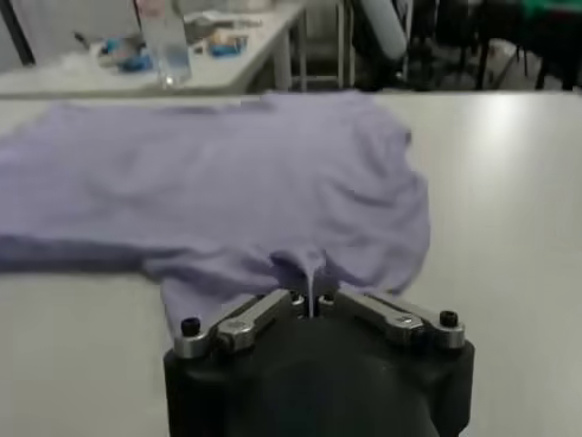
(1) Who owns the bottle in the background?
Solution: I can't tell from the photo who owns the bottle.
(2) Looking at this photo, would you say the spot at pixel (183, 171) is nearer to the camera than the spot at pixel (359, 125)? (Y/N)
Solution: Y
(3) Would you say the spot at pixel (119, 298) or the cloth at (235, 191) is farther from the camera?
Solution: The cloth at (235, 191)
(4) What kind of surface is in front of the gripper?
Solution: A smooth, whitish tabletop
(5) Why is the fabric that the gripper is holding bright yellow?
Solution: It isn't yellow; it's light purple.
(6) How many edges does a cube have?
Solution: A cube has 12 edges.
